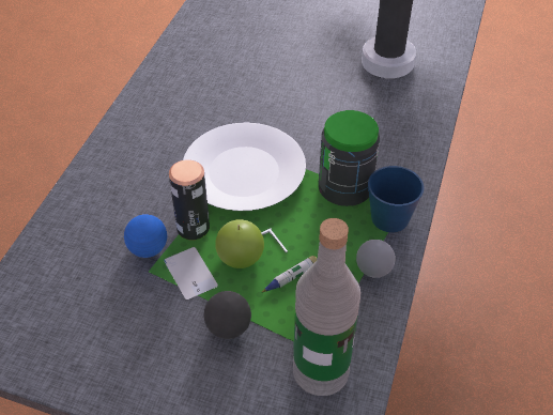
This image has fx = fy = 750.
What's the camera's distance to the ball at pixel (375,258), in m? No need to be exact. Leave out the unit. 1.09
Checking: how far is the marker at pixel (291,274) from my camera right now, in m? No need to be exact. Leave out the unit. 1.12
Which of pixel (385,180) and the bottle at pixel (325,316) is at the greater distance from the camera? pixel (385,180)
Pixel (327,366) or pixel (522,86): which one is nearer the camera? pixel (327,366)
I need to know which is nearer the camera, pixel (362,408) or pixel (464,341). pixel (362,408)
